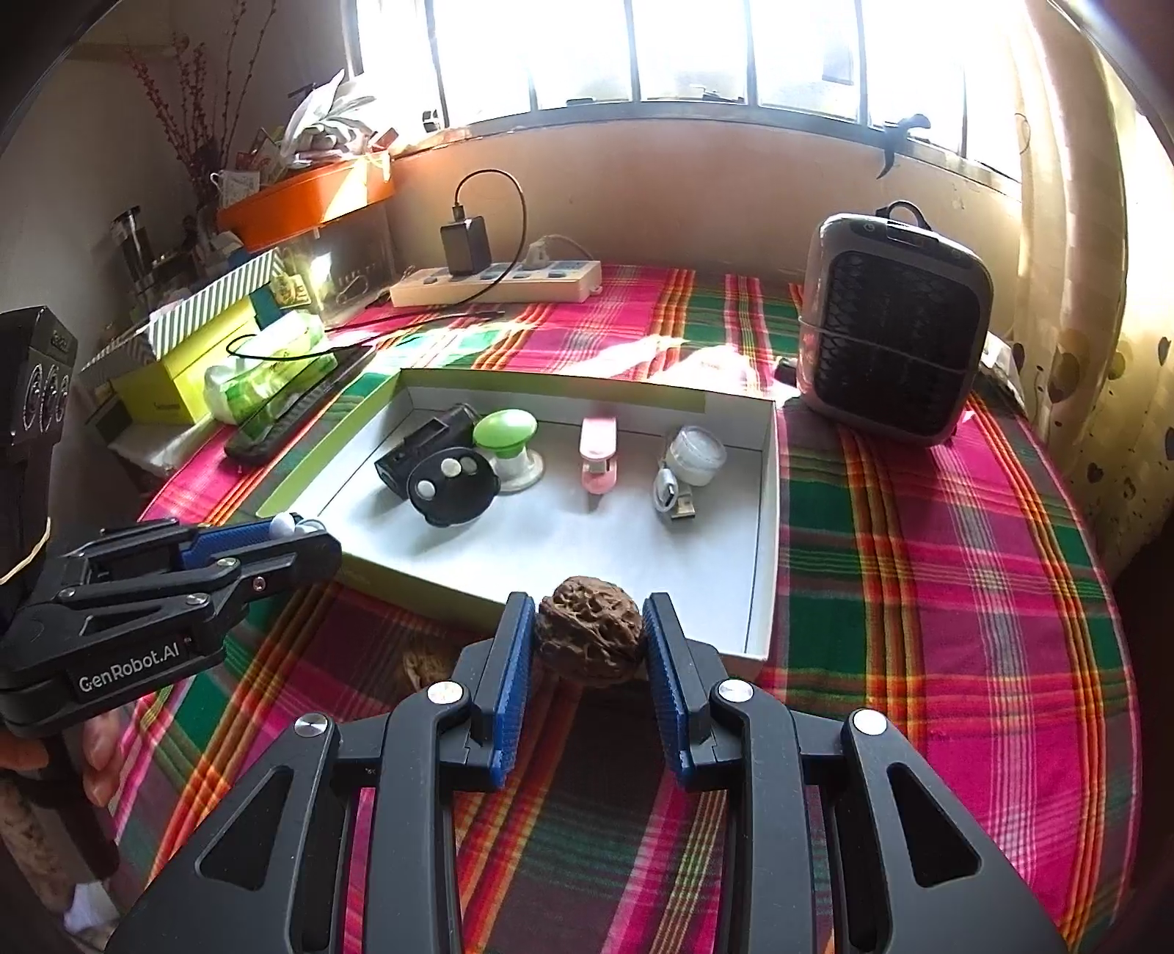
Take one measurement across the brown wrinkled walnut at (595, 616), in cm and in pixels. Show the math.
Physical span ~ 2.6 cm
Endpoints: (575, 680), (607, 582)
Span in pixels = sqrt((607 - 575)**2 + (680 - 582)**2) = 103 px
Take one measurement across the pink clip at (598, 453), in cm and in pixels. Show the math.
Physical span ~ 4.1 cm
Endpoints: (598, 417), (598, 494)
Span in pixels = 494 - 417 = 77 px
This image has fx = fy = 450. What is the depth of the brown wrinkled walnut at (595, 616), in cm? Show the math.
Distance = focal length * physical span / span in pixels = 450 * 2.6 / 103 = 11.4 cm
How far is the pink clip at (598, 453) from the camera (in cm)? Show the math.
Distance = focal length * physical span / span in pixels = 450 * 4.1 / 77 = 24.0 cm
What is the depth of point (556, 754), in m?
0.142
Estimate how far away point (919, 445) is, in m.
0.228
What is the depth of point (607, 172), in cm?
46.2
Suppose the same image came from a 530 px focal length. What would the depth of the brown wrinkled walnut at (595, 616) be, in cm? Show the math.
Distance = focal length * physical span / span in pixels = 530 * 2.6 / 103 = 13.4 cm
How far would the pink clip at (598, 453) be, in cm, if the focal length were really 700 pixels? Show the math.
Distance = focal length * physical span / span in pixels = 700 * 4.1 / 77 = 37.3 cm
